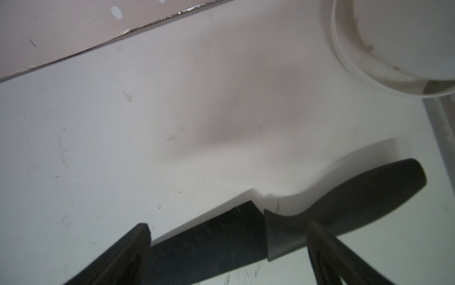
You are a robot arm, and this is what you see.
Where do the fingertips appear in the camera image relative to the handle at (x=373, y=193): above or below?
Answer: Below.
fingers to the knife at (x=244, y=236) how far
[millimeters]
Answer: 55mm.
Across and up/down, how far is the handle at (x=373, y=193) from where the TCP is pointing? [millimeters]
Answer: Right 107mm, then up 5mm.
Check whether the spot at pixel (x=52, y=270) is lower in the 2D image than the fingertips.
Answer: Yes.
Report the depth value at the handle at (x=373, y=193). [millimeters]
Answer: 116mm.
